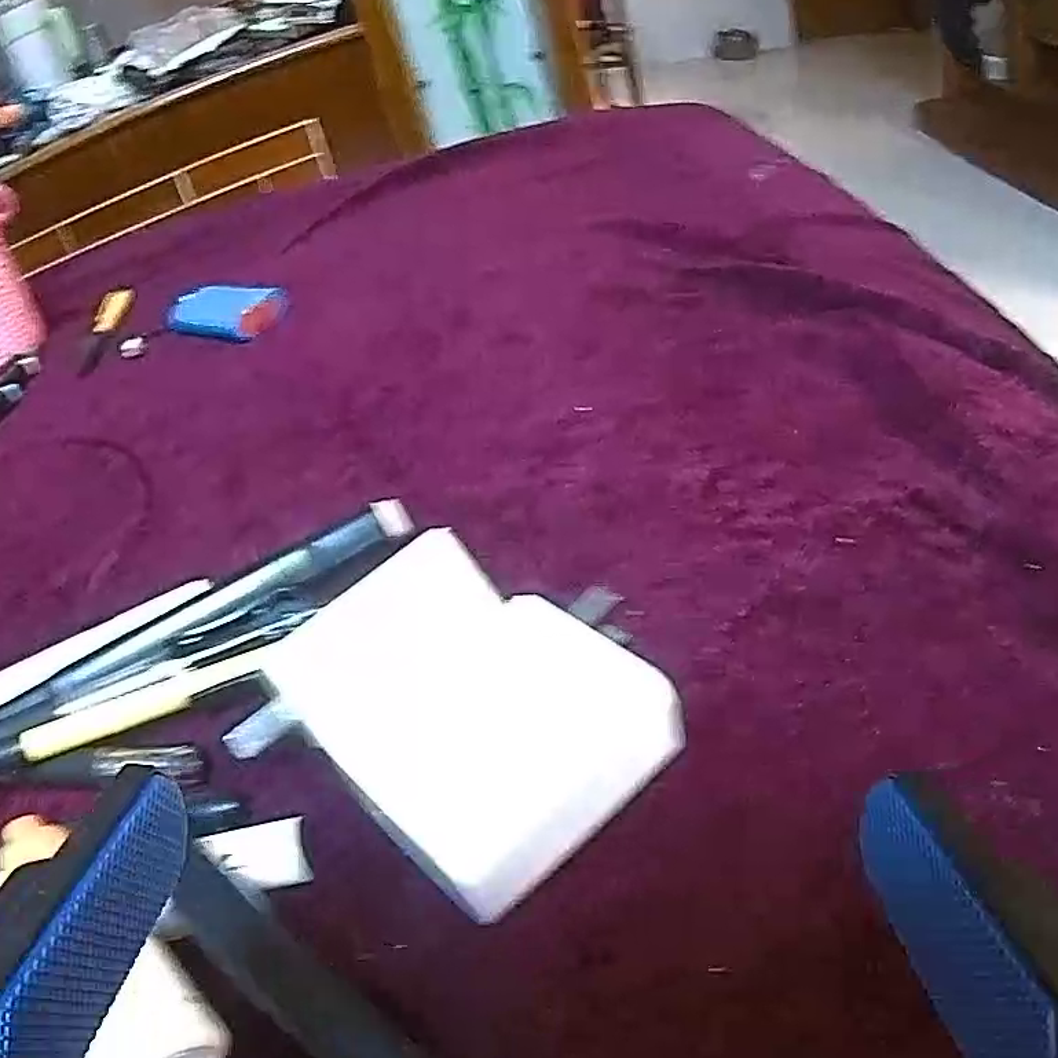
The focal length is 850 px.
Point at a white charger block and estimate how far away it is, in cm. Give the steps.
Pixel: (480, 710)
Edge pixels: (327, 601), (603, 823)
Apparent size = √((603 − 327)² + (823 − 601)²) = 354 px
Physical size ≈ 7.4 cm
Depth = focal length × physical size / apparent size = 850 × 7.4 / 354 = 17.8 cm
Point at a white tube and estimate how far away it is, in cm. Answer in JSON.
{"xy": [157, 1047], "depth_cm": 12.4}
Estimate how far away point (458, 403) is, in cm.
31.4
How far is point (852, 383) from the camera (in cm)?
26.5
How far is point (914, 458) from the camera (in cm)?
22.9
